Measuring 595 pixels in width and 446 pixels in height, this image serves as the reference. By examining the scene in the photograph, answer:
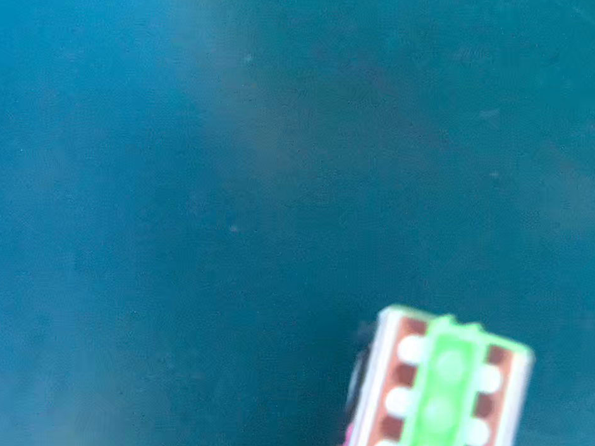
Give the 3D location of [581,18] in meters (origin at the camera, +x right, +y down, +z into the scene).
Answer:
(0.072, -0.047, 0.109)

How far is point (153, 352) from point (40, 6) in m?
0.091

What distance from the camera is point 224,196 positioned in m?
0.109

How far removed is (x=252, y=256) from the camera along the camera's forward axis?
104 millimetres

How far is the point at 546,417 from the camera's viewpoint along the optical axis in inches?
3.48

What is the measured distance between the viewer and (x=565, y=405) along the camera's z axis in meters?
0.088

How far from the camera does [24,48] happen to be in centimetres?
12.4

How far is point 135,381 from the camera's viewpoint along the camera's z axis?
0.330 ft

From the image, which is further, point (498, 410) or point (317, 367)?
point (317, 367)

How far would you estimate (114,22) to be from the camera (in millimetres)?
123

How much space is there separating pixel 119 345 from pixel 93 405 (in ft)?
0.047

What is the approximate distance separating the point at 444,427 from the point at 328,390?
37 mm

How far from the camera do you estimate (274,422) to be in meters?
0.095

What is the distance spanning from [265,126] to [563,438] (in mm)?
99

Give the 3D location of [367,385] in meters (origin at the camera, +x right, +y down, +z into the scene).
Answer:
(0.012, 0.026, 0.069)

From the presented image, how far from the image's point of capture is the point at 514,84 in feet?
0.351

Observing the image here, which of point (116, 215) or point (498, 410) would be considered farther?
point (116, 215)

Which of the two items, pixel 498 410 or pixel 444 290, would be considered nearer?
pixel 498 410

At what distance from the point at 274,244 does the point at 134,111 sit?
0.049 m

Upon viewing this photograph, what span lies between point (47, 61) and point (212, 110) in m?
0.046

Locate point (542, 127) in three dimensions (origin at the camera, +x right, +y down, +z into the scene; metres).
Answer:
(0.060, -0.021, 0.104)
